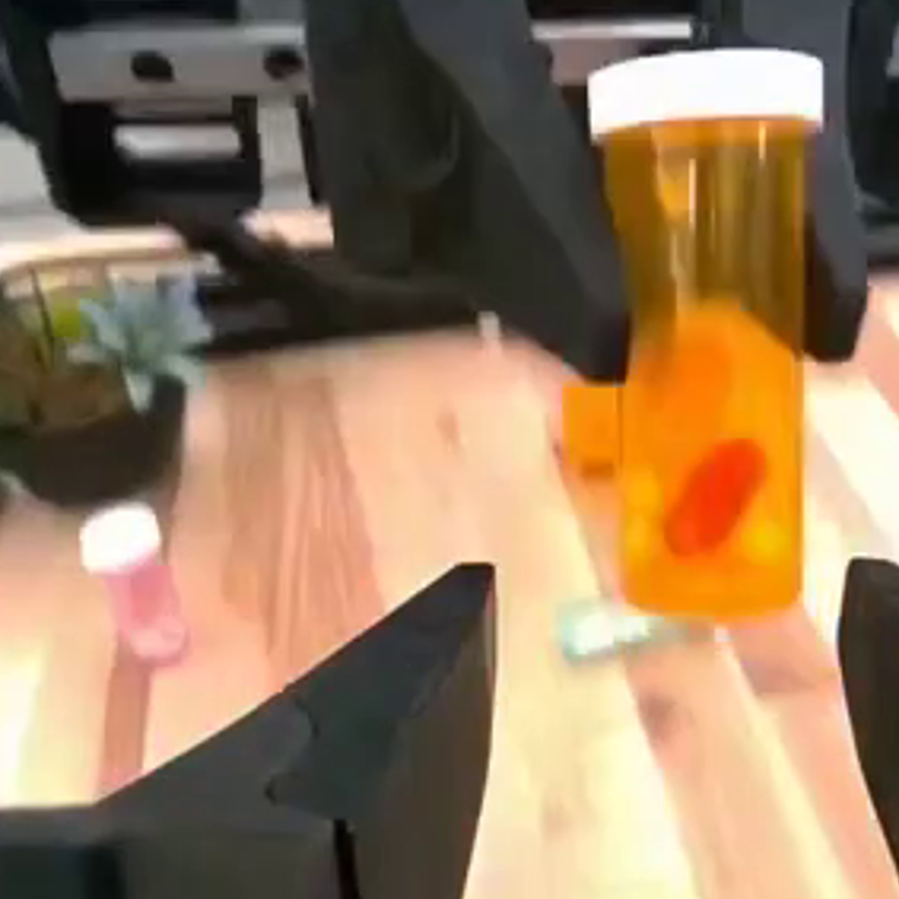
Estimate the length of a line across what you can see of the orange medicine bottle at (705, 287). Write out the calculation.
True span ≈ 5.9 cm
Edges: (705, 52), (705, 617)
Apparent span = 617 - 52 = 565 px
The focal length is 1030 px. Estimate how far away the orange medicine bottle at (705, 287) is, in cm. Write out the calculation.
Depth = focal length × true span / apparent span = 1030 × 5.9 / 565 = 10.8 cm
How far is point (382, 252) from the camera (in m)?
0.165
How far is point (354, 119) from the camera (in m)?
0.154
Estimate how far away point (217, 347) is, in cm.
57.2
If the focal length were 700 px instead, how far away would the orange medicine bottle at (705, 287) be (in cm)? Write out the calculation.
Depth = focal length × true span / apparent span = 700 × 5.9 / 565 = 7.3 cm
